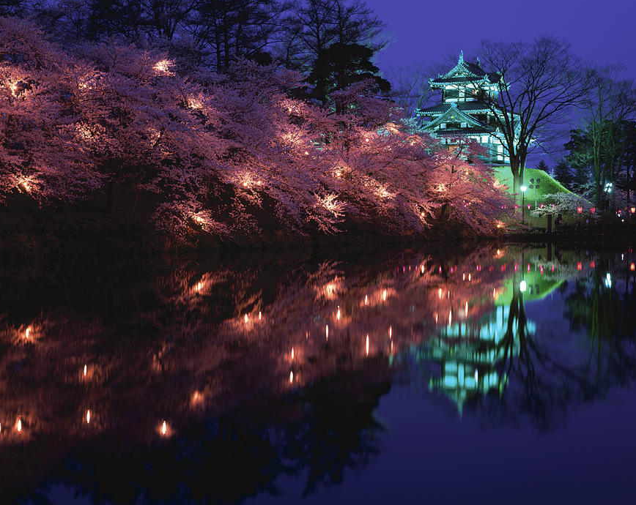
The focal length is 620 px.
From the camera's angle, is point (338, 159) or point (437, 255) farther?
point (338, 159)

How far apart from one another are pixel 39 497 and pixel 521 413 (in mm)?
3014

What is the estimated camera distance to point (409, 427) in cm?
393

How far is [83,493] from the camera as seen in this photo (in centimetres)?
299

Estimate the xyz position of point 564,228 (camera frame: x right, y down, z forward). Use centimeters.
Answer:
(1722, -166, 4303)

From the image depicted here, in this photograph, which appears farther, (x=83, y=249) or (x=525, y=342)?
(x=83, y=249)

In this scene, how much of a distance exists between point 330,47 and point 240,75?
19.7 ft

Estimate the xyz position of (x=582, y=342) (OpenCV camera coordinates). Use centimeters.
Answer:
(291, 99, 678)

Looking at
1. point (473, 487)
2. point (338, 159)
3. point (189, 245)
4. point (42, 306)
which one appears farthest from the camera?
point (338, 159)

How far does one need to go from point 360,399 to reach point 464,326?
3.54 metres

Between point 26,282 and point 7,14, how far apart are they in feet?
83.1

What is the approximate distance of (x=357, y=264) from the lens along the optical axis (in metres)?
18.6

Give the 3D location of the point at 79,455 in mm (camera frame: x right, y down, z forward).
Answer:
(-1310, 1117, 3386)

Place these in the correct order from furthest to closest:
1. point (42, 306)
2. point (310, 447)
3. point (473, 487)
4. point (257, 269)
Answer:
point (257, 269), point (42, 306), point (310, 447), point (473, 487)

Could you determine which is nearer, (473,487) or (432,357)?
(473,487)

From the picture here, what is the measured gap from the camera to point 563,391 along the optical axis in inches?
188

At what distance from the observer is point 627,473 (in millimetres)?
3193

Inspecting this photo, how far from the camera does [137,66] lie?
2368cm

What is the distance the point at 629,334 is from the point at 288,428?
508 centimetres

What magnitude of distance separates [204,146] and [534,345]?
1776cm

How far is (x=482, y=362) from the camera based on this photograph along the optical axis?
573 cm

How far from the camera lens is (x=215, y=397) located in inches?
176

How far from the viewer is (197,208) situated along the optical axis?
23.1m
